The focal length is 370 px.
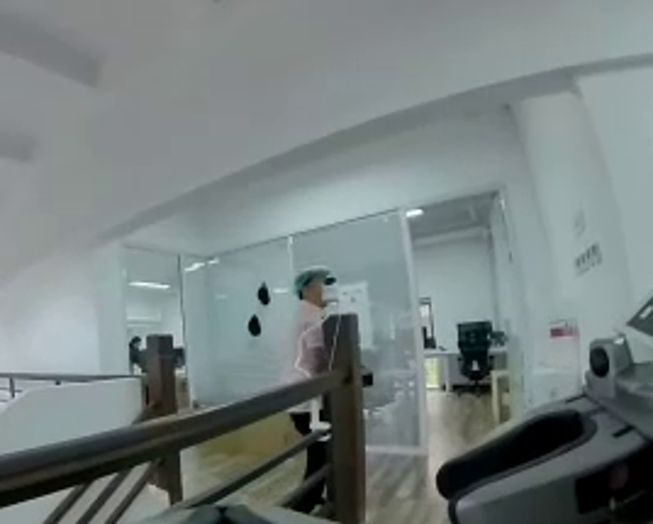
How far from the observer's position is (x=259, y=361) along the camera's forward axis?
14.343 feet

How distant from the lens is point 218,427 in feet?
2.68

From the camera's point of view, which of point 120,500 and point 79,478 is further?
point 120,500

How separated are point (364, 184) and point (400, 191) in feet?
1.31

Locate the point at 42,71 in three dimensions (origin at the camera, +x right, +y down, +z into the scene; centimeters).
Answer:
(-250.1, -196.3, 269.4)

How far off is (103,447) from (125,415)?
1.98 m

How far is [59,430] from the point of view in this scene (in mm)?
1607

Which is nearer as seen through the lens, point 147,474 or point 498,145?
point 147,474

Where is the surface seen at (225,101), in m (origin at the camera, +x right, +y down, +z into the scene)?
(-0.617, -1.089, 2.349)

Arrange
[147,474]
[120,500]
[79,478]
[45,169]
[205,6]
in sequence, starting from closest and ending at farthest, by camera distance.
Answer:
[79,478] < [120,500] < [147,474] < [205,6] < [45,169]

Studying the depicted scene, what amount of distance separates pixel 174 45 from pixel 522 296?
11.722 feet

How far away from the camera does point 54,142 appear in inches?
131.51

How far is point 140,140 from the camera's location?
2.67 meters

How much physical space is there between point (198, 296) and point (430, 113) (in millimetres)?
3606

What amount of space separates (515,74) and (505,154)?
215.4 centimetres

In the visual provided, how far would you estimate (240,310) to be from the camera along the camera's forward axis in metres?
4.57

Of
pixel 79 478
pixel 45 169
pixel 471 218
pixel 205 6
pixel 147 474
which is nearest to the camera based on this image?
pixel 79 478

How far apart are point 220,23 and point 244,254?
9.153 feet

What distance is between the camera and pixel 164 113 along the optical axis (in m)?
2.58

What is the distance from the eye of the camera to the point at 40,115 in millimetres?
3183

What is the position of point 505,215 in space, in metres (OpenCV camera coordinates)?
(1.697, -0.460, 3.582)

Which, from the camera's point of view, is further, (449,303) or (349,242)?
(449,303)

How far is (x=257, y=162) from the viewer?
2.18 metres
